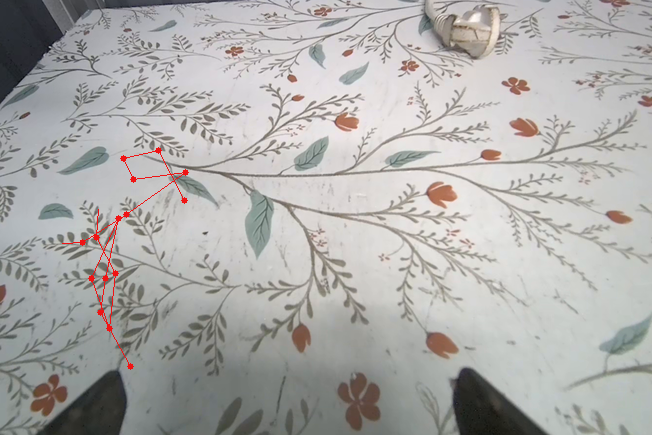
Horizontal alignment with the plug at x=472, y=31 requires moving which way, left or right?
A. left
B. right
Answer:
B. right
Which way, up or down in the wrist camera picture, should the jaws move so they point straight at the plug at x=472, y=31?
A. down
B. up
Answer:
B. up
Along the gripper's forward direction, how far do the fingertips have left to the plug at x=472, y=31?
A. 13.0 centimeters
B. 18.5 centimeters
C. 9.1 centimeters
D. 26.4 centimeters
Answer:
B. 18.5 centimeters
